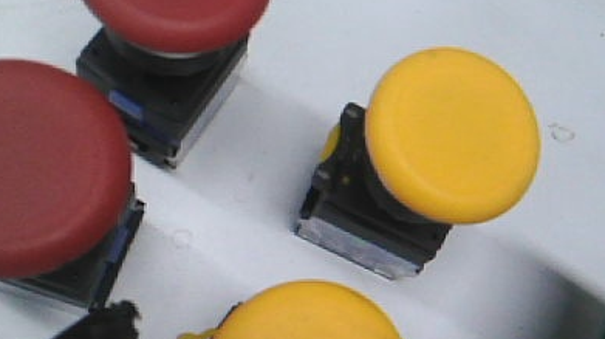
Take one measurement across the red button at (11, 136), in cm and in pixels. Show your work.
True span ~ 3.8 cm
Edges: (11, 61), (11, 276)
Apparent span = 276 - 61 = 215 px
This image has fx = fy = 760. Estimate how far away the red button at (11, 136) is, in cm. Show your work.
Depth = focal length * true span / apparent span = 760 * 3.8 / 215 = 13.4 cm
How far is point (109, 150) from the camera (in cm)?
13.5
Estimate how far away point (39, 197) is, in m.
0.128
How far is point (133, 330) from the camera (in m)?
0.106
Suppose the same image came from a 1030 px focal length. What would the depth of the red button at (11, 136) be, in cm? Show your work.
Depth = focal length * true span / apparent span = 1030 * 3.8 / 215 = 18.2 cm
